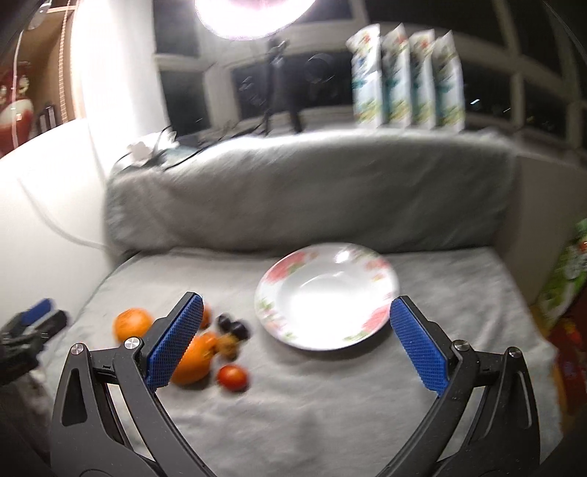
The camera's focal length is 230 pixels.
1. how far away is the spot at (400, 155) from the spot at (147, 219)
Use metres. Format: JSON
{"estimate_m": 0.502}
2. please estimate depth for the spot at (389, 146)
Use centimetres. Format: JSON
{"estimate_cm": 27.1}
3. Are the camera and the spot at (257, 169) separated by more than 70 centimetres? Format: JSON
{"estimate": false}
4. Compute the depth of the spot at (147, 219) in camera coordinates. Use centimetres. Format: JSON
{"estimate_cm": 42.5}
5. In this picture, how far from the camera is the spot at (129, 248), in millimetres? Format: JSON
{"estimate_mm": 438}
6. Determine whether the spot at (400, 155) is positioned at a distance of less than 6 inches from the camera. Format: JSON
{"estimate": false}
